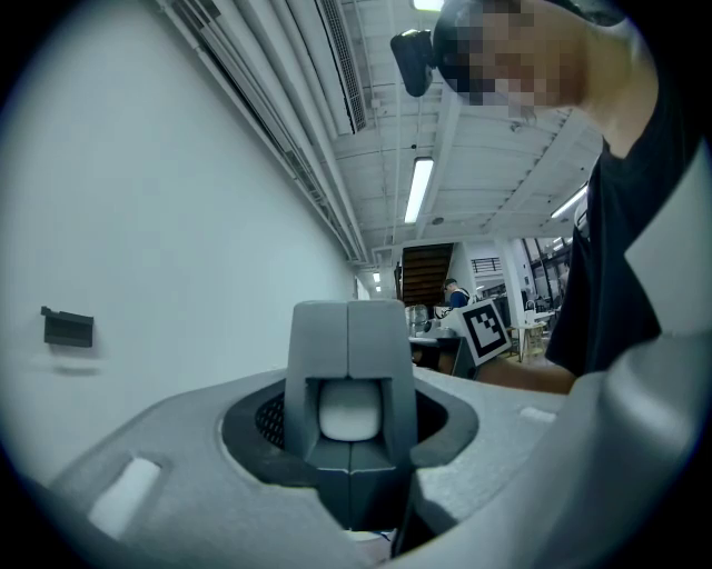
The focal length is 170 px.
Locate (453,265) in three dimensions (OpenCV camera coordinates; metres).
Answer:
(2.626, -0.429, 3.885)

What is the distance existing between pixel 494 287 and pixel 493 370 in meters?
5.235

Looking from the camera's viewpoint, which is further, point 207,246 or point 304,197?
point 304,197

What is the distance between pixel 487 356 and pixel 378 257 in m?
3.917

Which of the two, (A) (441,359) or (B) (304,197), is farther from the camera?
(B) (304,197)

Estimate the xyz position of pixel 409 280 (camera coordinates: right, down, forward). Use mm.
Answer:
(1531, -31, 4177)

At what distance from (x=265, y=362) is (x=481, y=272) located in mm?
5007

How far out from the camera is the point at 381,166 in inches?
71.64

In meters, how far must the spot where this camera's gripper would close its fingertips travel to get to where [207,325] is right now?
0.917

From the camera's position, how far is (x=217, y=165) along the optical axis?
2.388 ft

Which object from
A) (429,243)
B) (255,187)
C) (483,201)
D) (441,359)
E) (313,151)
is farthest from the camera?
(429,243)

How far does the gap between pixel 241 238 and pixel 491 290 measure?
17.641ft

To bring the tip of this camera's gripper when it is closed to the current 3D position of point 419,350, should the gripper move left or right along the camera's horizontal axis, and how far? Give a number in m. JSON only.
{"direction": "right", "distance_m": 0.069}

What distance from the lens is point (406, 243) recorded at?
11.561 feet

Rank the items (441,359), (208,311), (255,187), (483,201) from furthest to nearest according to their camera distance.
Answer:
(483,201)
(255,187)
(208,311)
(441,359)

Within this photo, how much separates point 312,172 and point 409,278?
337.6 centimetres

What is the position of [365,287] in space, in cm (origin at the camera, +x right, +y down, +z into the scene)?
(41.9, 15.2, 465.2)

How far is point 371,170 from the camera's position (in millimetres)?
1893

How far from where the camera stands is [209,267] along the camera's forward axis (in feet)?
2.365

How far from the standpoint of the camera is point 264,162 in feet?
3.866

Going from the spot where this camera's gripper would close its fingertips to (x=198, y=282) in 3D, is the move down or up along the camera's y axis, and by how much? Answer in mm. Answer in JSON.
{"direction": "up", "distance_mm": 48}

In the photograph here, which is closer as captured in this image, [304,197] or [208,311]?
[208,311]

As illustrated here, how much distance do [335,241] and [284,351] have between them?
2352mm

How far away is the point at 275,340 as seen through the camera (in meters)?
1.185

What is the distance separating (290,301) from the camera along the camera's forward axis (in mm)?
1477

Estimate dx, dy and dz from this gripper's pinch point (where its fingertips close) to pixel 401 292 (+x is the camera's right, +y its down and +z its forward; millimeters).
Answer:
(1362, 246, 4315)

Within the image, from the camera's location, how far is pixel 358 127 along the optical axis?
3.753ft
